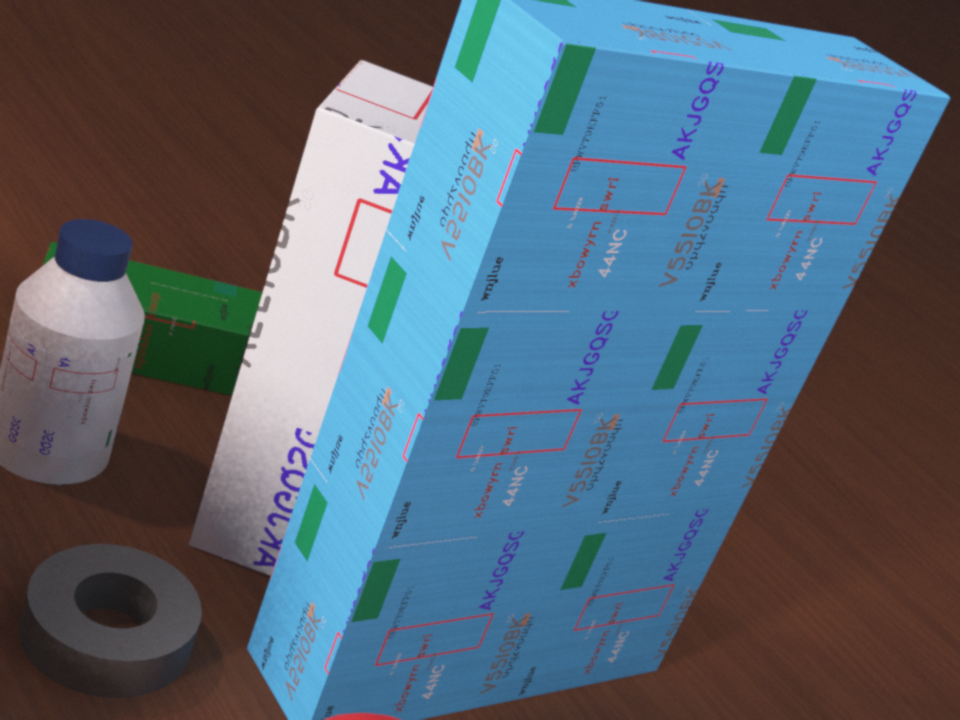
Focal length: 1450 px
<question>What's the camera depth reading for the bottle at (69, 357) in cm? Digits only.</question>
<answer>60.4</answer>
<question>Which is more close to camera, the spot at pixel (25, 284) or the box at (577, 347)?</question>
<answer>box at (577, 347)</answer>
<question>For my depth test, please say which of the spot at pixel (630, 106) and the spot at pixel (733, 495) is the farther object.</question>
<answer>spot at pixel (733, 495)</answer>
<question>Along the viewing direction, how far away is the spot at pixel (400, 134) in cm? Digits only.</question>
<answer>53.8</answer>
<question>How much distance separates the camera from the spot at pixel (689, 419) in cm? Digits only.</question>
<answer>56.1</answer>
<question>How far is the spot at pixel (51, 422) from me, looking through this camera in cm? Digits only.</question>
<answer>61.9</answer>
